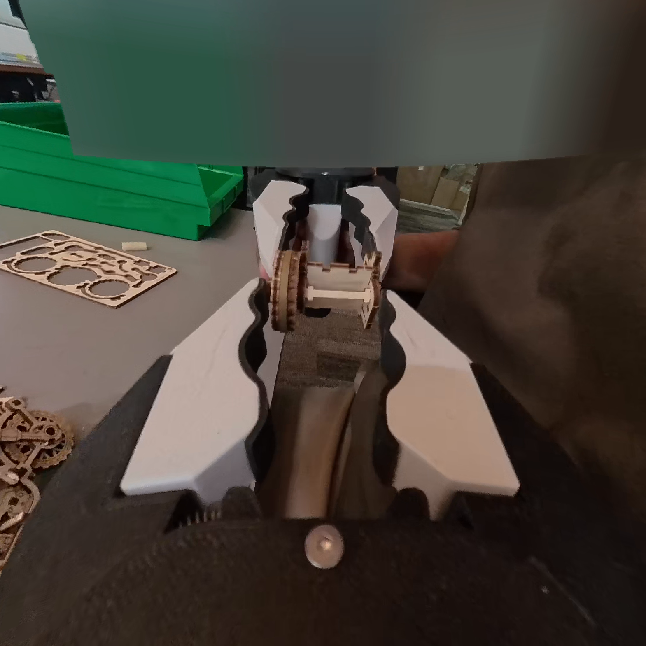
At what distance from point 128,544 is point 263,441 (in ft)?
0.092

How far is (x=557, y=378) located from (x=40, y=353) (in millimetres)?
327

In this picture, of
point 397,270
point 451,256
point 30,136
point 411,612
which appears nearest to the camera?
point 411,612

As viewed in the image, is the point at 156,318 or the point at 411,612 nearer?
the point at 411,612

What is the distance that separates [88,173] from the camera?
0.398 meters

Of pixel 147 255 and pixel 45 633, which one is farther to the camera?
pixel 147 255

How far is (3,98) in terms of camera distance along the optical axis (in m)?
2.206

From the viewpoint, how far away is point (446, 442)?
0.230ft

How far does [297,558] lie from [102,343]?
0.280 metres

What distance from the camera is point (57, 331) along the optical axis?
10.68 inches

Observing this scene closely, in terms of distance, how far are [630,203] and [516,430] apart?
0.115 meters

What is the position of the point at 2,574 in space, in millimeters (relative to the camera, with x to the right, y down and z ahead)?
(-48, 38, 52)

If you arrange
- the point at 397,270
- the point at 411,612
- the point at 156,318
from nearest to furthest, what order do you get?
the point at 411,612, the point at 156,318, the point at 397,270

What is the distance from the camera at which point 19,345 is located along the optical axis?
253 mm

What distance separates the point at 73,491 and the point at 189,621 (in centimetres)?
3.5

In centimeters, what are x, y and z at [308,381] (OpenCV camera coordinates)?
(-5.3, 22.9, 129.8)

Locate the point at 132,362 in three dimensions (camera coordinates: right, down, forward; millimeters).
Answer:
(-146, 30, 259)

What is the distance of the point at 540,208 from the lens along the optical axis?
17.1cm

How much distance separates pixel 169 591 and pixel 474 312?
0.192 m

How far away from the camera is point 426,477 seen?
6.6 cm

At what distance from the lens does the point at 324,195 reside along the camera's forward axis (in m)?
0.231

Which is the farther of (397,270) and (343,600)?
(397,270)

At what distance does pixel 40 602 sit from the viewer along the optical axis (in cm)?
4.9
